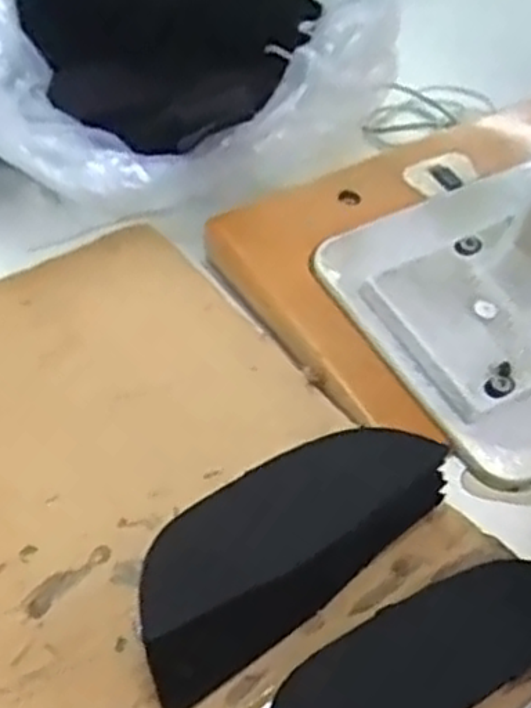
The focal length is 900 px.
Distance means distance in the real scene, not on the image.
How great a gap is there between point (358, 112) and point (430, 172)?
0.077 meters

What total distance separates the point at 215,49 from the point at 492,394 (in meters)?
0.335

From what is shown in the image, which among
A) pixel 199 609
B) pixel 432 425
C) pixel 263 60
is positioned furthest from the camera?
pixel 263 60

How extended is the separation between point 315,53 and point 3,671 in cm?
38.4

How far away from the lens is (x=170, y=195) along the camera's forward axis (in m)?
0.546

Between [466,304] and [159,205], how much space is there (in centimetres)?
18.9

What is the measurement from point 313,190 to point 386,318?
0.382 ft

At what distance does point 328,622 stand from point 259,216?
0.263 meters

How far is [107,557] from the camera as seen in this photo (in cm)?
39.0

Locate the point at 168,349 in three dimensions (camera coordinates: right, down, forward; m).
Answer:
(-0.052, -0.001, 0.489)

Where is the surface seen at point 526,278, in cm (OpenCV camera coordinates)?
(13.5, -3.7, 47.8)

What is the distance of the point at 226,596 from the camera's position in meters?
0.339

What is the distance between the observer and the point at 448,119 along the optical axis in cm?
64.4

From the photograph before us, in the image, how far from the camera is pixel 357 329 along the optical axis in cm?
48.2

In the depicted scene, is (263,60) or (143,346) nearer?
(143,346)

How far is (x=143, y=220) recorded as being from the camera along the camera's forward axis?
55.7 cm

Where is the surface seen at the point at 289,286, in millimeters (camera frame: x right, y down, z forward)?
(13, -34, 506)

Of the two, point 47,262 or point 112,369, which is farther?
point 47,262

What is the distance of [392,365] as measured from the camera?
0.467m

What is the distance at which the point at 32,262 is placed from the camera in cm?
53.3

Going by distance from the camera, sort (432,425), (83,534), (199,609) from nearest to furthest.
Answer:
1. (199,609)
2. (83,534)
3. (432,425)

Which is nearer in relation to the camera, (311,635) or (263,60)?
(311,635)

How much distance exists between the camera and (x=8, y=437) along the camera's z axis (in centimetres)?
44.3
